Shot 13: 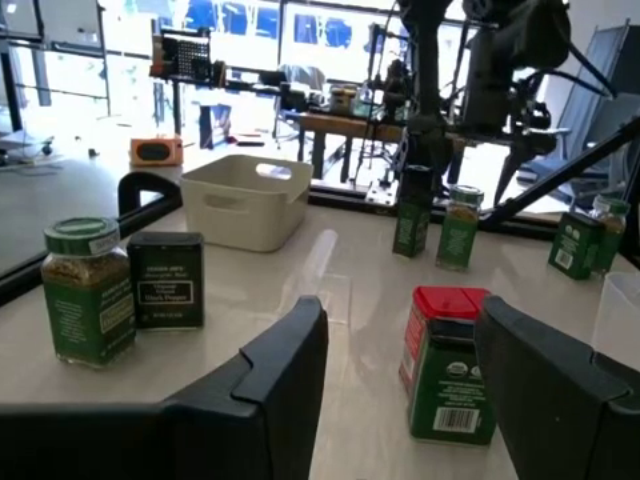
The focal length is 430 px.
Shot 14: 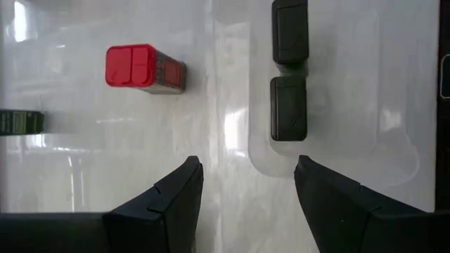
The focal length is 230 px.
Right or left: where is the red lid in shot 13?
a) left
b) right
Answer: b)
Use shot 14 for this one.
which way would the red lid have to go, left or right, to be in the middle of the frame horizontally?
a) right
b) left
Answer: a)
